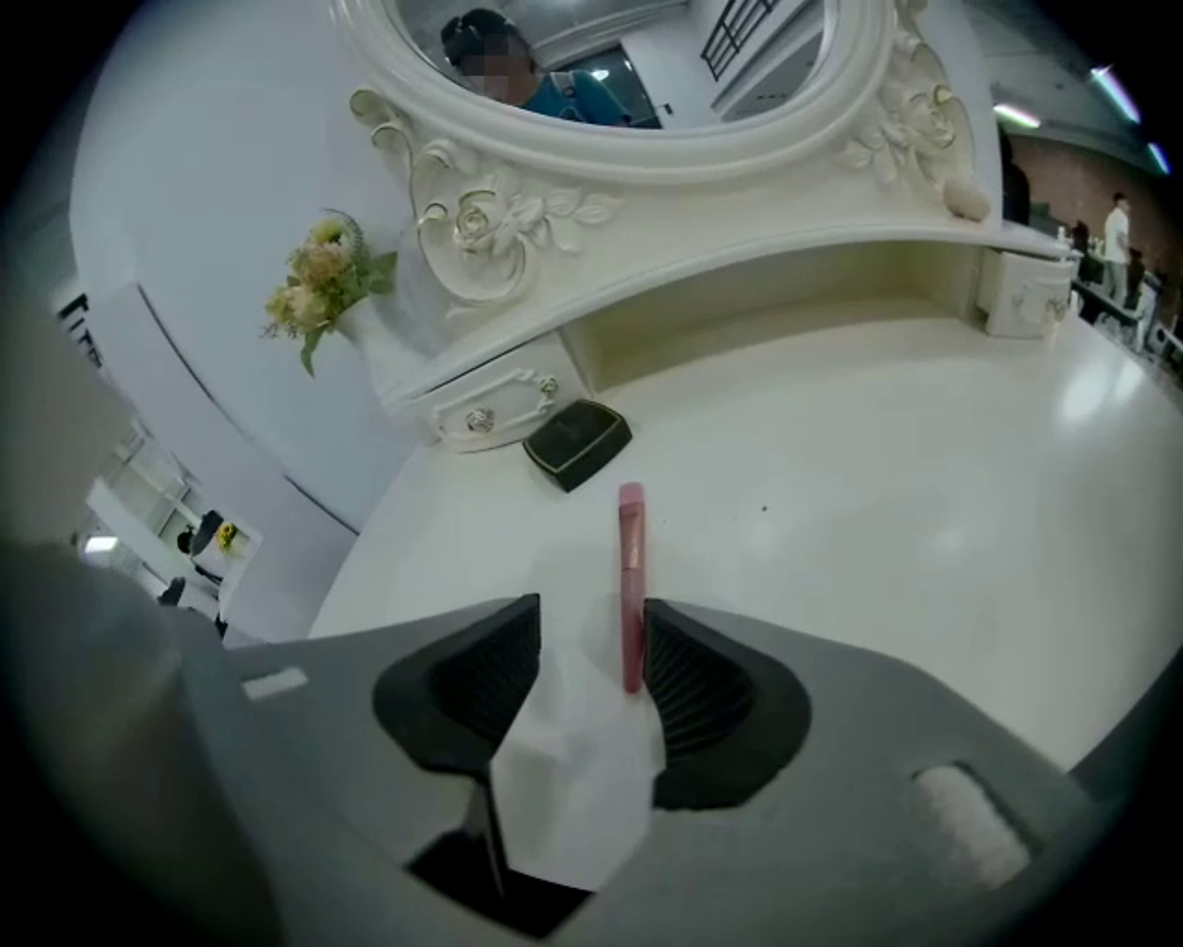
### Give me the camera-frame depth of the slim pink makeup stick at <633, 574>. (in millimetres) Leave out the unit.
122

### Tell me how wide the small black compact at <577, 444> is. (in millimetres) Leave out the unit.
65

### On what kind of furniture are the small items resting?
They are resting on what appears to be an ornate, pale dressing table with a mirror.

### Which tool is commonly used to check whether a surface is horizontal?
A spirit level

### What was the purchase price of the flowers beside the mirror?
The photo does not show the price of the flowers, so I cannot tell.

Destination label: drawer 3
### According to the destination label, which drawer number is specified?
The label specifies drawer 3.

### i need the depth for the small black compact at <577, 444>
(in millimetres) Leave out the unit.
187

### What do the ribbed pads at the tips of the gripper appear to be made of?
They appear to be made of black rubber or a similar flexible material.

